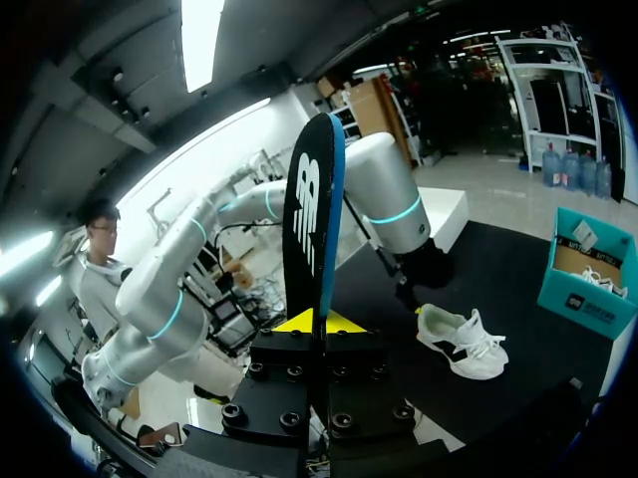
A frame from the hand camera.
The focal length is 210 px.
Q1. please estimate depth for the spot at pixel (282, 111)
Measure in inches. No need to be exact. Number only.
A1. 172

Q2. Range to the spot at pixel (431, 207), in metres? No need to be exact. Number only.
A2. 0.73

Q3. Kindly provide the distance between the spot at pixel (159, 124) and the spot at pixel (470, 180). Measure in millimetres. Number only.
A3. 5776

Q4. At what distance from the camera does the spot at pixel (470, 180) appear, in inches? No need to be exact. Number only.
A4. 88

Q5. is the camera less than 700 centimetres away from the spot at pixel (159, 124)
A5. Yes

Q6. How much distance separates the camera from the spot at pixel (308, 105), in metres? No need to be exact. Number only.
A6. 4.48

